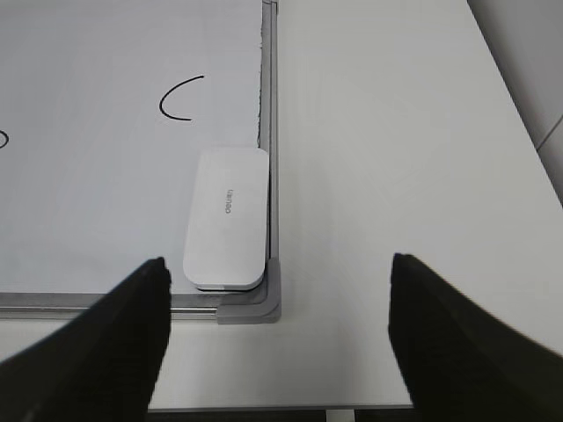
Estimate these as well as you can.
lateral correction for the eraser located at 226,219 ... left
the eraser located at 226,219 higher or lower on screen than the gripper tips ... higher
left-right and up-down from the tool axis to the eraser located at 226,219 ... left by 1.5 in, down by 3.4 in
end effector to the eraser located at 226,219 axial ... 8.1 in
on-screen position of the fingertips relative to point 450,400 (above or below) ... above
